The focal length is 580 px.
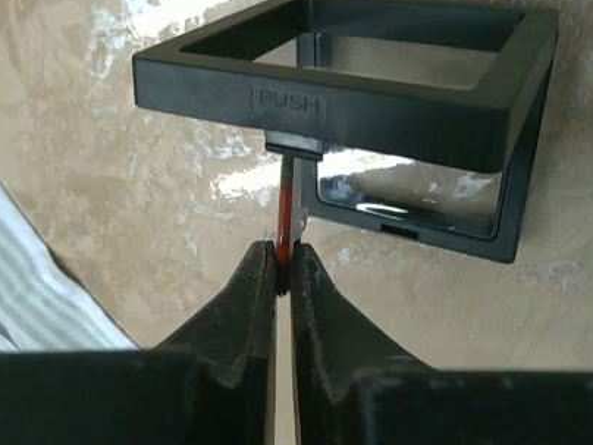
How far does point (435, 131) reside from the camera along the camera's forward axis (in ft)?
0.279

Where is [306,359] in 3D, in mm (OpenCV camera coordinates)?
(1, 18, 78)

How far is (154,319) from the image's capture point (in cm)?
28.5

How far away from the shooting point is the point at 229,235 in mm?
231

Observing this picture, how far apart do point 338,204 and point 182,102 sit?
3.58 inches

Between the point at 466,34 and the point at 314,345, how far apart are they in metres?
0.094

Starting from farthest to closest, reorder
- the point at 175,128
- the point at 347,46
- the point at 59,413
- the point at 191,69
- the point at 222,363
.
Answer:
1. the point at 175,128
2. the point at 347,46
3. the point at 191,69
4. the point at 222,363
5. the point at 59,413

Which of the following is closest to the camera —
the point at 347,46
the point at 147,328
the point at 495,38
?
the point at 495,38

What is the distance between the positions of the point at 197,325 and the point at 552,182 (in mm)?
115

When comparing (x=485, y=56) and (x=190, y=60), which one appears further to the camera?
(x=485, y=56)

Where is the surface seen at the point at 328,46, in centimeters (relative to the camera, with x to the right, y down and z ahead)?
(0.9, -5.3, 17.0)

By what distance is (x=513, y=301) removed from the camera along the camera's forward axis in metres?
0.186

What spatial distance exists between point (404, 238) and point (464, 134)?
101mm

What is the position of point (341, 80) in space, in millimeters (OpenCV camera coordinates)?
(7, -23, 91)

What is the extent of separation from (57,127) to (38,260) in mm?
84

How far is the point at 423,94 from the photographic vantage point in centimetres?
8.5

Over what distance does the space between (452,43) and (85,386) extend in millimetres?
132

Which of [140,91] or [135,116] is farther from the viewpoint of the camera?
[135,116]

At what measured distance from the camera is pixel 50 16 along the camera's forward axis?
217 millimetres

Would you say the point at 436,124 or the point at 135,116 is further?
the point at 135,116

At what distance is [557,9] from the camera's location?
0.139 metres

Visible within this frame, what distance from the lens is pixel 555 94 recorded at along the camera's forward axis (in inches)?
5.87

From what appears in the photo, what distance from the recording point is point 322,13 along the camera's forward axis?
0.156 meters
